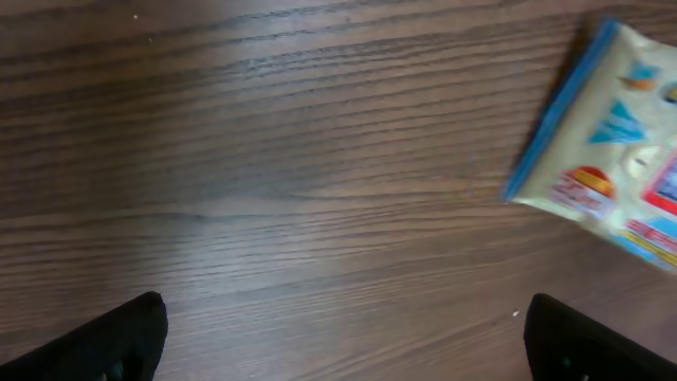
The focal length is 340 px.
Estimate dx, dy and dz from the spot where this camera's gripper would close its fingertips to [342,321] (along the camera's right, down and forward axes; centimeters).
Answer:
(0.4, 7.4, 19.1)

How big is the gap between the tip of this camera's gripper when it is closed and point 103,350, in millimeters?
54

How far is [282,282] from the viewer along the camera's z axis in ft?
0.822

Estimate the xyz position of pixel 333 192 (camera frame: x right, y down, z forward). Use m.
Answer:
(-0.004, 0.000, 0.232)

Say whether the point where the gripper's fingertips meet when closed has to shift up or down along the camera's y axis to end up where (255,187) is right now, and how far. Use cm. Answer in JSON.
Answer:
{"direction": "up", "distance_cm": 3.6}

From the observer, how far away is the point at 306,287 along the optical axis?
0.259 meters

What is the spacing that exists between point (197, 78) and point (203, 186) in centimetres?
6.2

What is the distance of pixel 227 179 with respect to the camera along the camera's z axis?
0.206m

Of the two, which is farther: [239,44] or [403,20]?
[403,20]

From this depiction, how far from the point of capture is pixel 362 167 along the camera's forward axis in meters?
0.231

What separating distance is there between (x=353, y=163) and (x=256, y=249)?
8.7 centimetres

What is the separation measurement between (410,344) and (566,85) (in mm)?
258

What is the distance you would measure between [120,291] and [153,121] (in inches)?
4.45

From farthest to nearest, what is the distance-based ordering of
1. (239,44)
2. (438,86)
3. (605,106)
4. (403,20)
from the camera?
1. (605,106)
2. (438,86)
3. (403,20)
4. (239,44)

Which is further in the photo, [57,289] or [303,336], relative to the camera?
[303,336]

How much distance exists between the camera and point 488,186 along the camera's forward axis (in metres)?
0.273

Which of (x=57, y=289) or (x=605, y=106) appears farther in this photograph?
(x=605, y=106)

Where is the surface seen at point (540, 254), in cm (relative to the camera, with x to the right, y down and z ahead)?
(19.5, 6.1, 33.1)

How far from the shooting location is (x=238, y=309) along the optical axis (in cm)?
24.9

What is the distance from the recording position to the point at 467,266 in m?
0.305

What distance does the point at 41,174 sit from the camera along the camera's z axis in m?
0.175

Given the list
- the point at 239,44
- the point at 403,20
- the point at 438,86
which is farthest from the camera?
the point at 438,86

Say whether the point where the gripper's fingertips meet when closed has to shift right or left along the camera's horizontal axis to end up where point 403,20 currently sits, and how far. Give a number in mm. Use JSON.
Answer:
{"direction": "right", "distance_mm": 38}

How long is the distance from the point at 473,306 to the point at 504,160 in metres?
0.151

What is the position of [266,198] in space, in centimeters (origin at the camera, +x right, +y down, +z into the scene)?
(-4.7, 0.4, 21.9)

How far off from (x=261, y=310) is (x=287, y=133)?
0.443 ft

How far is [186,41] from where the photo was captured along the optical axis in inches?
6.73
